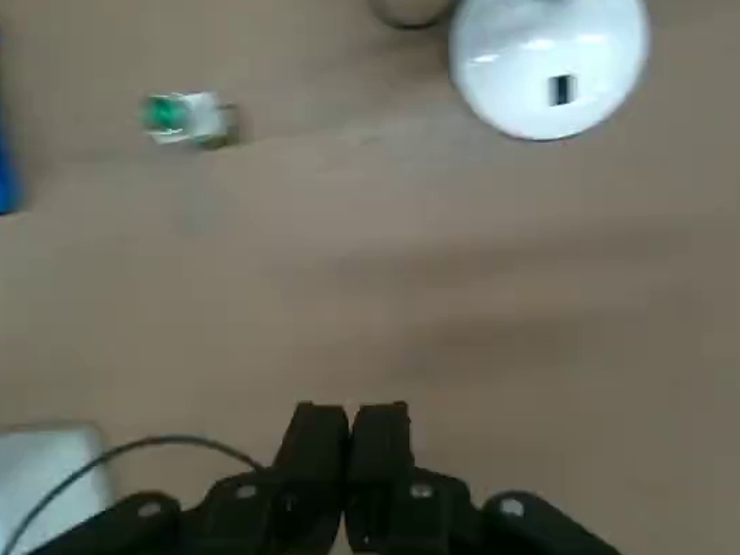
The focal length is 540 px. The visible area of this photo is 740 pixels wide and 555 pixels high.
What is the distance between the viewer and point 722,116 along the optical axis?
0.39m

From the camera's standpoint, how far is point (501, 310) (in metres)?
0.44

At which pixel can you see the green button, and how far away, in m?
(180, 119), 0.367 m

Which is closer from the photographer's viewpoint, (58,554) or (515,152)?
(58,554)

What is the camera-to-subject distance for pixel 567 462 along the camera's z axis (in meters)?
0.46

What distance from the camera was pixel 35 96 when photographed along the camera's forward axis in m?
0.45

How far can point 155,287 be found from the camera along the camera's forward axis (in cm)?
46.7

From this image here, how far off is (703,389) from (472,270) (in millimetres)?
215

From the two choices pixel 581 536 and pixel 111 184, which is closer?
pixel 581 536

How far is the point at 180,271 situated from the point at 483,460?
307mm

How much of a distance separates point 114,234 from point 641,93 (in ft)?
1.45

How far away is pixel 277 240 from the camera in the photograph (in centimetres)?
44.7

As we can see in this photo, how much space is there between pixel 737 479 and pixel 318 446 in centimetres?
47.8

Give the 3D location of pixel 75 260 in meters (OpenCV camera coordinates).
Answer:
(-0.256, -0.015, 0.470)

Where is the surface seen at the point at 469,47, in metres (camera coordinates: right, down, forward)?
(0.075, -0.172, 0.392)

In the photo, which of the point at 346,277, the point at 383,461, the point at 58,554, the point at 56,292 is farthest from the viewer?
the point at 56,292

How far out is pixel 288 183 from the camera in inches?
17.20

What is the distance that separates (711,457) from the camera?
17.43 inches
